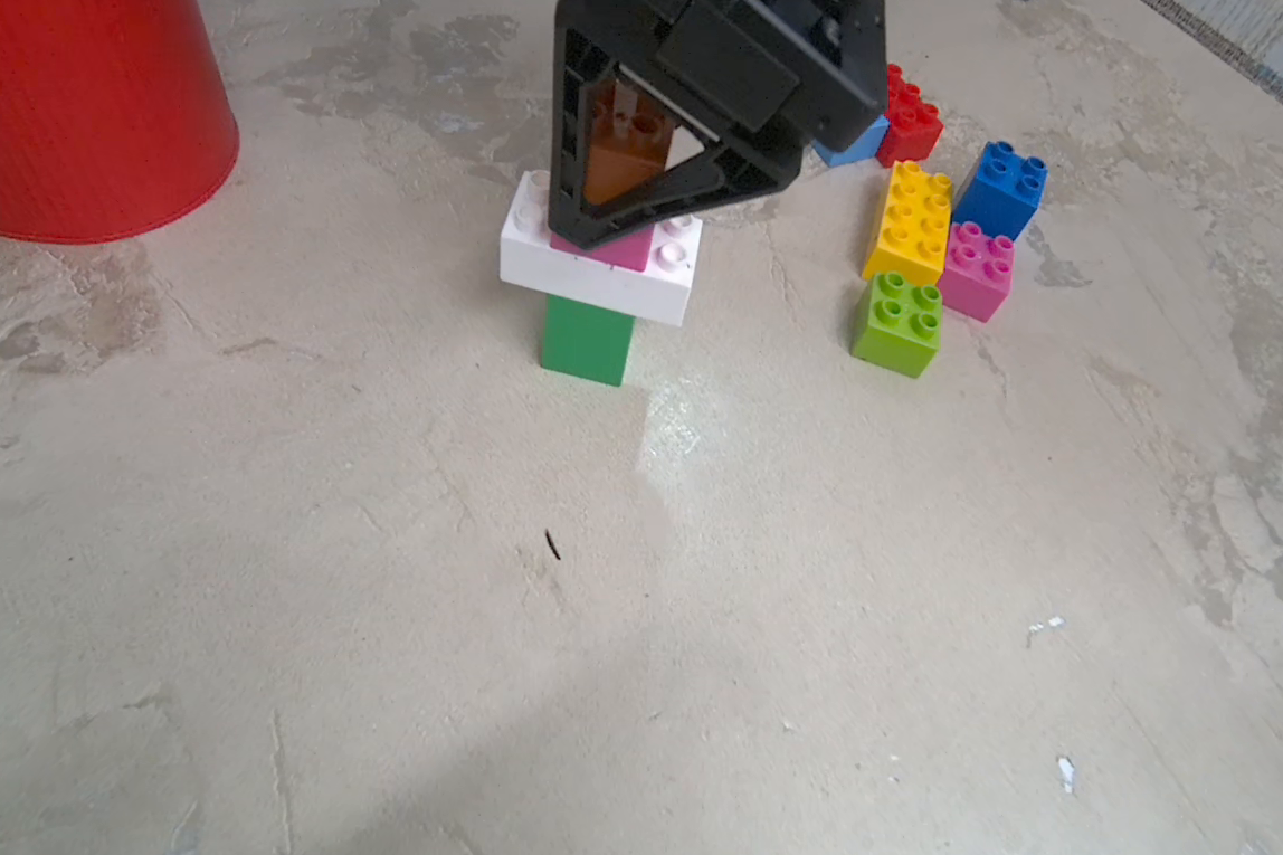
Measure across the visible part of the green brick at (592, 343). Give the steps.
Physical size ≈ 3.1 cm
Opposite edges: (543, 331), (628, 352)
Apparent size = sqrt((628 - 543)^2 + (352 - 331)^2) = 88 px
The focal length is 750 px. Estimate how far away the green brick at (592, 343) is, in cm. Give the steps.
Distance from the camera = focal length * physical size / apparent size = 750 * 3.1 / 88 = 26.4 cm
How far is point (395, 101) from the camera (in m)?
0.34
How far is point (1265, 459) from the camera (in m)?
0.35
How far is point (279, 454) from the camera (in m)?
0.25
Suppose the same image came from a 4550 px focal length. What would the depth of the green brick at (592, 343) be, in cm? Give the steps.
Distance from the camera = focal length * physical size / apparent size = 4550 * 3.1 / 88 = 160.3 cm
